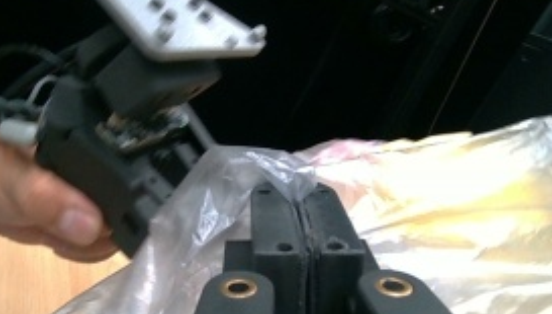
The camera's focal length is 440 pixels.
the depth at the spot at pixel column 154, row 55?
16 cm
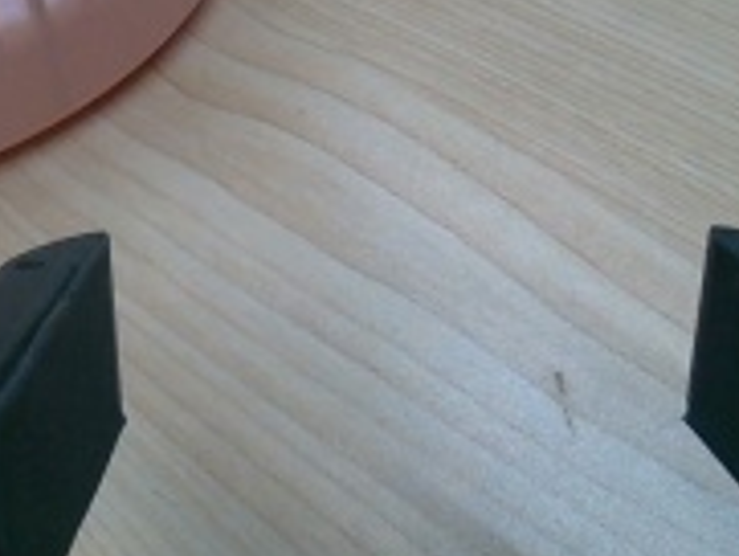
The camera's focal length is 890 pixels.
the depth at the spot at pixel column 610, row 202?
17 cm
